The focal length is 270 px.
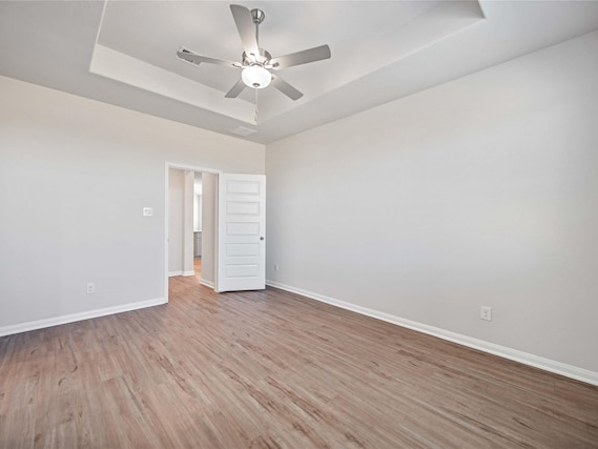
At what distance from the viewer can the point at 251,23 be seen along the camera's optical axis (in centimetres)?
189

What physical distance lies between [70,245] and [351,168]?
147 inches

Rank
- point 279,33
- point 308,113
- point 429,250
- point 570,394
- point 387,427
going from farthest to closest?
point 308,113 > point 429,250 > point 279,33 > point 570,394 > point 387,427

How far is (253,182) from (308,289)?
2.09 meters

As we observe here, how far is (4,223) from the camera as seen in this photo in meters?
2.65

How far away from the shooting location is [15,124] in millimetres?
2722

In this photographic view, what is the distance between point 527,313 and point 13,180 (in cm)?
526

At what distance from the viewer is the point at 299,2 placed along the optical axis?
2218mm

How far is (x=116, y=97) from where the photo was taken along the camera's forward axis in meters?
3.16

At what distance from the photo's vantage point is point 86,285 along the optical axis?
318cm

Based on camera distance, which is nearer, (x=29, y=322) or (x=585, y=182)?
(x=585, y=182)

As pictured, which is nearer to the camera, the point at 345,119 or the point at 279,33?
the point at 279,33

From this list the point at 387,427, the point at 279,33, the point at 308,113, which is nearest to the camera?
the point at 387,427

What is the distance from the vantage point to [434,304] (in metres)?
3.03

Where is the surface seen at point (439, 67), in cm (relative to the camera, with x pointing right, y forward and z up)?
(136, 267, 152)

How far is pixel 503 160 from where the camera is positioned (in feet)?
8.60

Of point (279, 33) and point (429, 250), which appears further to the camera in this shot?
point (429, 250)

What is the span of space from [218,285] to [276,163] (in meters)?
2.46

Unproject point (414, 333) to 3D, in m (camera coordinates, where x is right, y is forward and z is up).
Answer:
(1.29, 3.08, -1.23)

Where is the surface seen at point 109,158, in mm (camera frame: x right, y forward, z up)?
(-2484, 3367, 867)

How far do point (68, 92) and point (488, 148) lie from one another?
465cm

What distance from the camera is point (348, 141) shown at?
3881mm

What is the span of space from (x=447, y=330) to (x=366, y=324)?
2.80 ft
